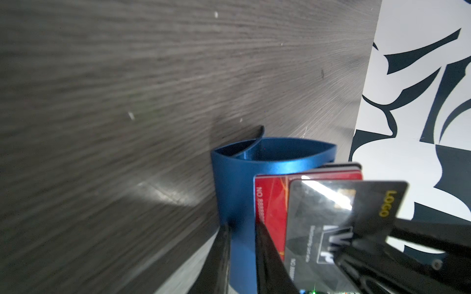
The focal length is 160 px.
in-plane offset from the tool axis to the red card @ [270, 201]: 1.5 cm right, 3.3 cm up
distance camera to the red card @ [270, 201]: 7.3 cm
